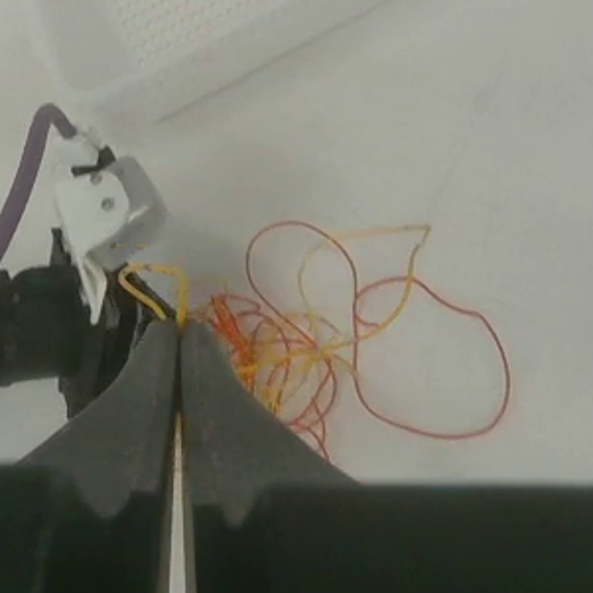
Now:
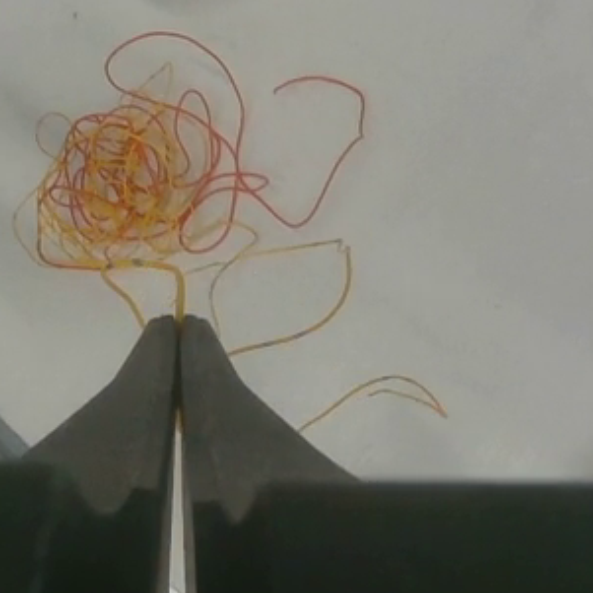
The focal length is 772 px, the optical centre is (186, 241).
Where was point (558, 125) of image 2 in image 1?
[519, 201]
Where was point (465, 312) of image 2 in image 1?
[465, 395]
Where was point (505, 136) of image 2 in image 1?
[471, 220]
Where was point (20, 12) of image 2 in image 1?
[3, 174]
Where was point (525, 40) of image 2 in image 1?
[471, 128]
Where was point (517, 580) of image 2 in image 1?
on the gripper
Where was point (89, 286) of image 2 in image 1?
hidden
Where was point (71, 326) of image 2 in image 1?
hidden
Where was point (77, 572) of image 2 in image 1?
on the gripper
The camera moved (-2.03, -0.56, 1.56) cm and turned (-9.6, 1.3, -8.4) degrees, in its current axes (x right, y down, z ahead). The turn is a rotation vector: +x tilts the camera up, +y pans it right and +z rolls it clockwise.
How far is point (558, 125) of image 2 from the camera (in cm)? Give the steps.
Same point in image 1: (519, 201)
Lens distortion: small
Corrected for the turn = (519, 201) rotated by (9.6, -1.3, 8.4) degrees = (516, 119)
Parallax in x = 516 − 558 = -42 px
Pixels from centre = 516 − 186 = 330 px
Depth = (focal length × move right − pixels from centre × move ahead) ÷ parallax = (772 × (-2.03) − 330 × 1.56) ÷ (-42) = (-1567.16 − 514.8) ÷ (-42) = -2081.96 ÷ (-42) = 49.6 cm
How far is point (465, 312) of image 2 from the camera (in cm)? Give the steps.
Same point in image 1: (465, 395)
Lens distortion: small
Corrected for the turn = (465, 395) rotated by (9.6, -1.3, 8.4) degrees = (424, 300)
Parallax in x = 424 − 465 = -41 px
Pixels from centre = 424 − 186 = 238 px
Depth = (focal length × move right − pixels from centre × move ahead) ÷ parallax = (772 × (-2.03) − 238 × 1.56) ÷ (-41) = (-1567.16 − 371.28) ÷ (-41) = -1938.44 ÷ (-41) = 47.3 cm
